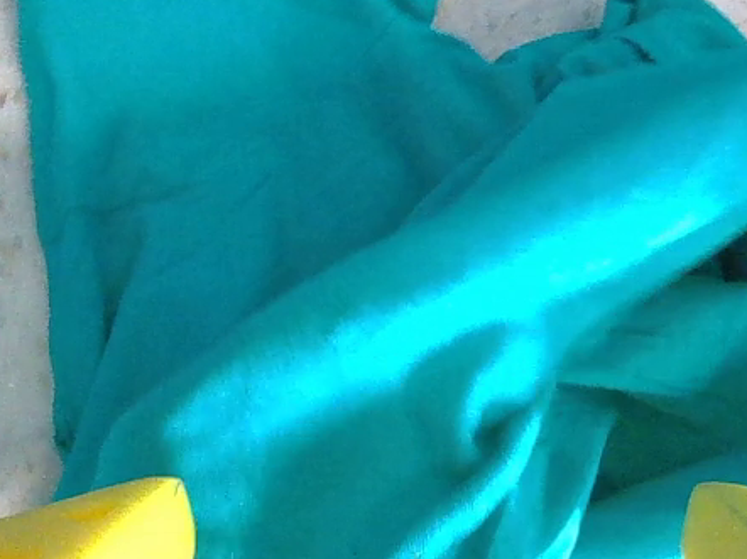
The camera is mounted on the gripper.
Input: up or down, tool frame, gripper line to the teal cloth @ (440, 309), how far
Output: In the eye-in-hand camera, the up/down gap between the gripper's aim and the teal cloth is 1.5cm up.
Input: How far should I advance the hand so its fingertips are level with the teal cloth?
Output: Looking down the gripper's axis, the fingertips are behind the teal cloth by 3.2cm.
